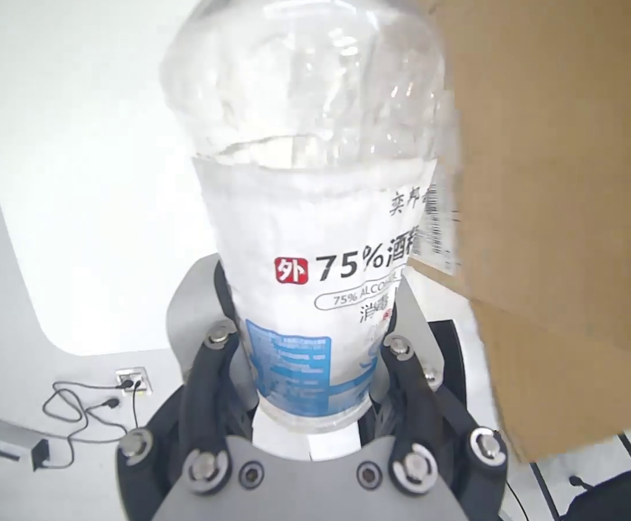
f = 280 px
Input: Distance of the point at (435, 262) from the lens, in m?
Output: ~0.237 metres
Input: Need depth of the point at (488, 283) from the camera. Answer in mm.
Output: ~181 millimetres
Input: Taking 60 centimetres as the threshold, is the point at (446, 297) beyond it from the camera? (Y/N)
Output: N
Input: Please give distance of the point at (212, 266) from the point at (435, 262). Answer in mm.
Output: ~188 millimetres
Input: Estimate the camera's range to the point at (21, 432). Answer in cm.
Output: ~96.3 centimetres
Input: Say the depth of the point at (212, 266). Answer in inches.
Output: ~4.6 inches
